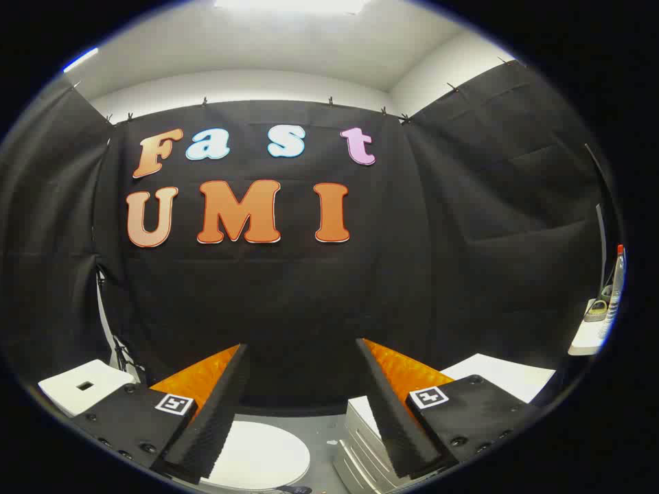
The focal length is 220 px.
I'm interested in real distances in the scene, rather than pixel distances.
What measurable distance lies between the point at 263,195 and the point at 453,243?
101.4 cm

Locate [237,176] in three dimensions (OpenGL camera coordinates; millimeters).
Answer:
(-458, 418, -1025)

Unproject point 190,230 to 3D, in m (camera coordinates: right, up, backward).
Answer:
(-0.669, 0.098, -0.942)

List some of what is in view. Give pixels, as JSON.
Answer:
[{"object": "bottle", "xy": [616, 285]}, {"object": "small shelf", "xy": [585, 339]}, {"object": "white oval toilet lid", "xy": [263, 455]}]

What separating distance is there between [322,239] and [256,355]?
75.8 centimetres

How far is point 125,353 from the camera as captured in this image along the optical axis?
83.9 centimetres

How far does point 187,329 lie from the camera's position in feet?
3.009

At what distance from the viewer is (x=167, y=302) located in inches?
35.57

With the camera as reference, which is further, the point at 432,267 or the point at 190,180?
the point at 432,267

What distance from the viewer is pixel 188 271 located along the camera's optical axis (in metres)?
0.930

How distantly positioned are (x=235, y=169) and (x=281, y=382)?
1.333 m

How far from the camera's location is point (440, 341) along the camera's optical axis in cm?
107.0

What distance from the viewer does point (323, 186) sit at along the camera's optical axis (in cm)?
113.8

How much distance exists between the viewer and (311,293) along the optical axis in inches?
41.65

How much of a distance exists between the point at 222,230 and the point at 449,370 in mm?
1128

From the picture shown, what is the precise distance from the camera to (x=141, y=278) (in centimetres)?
87.8
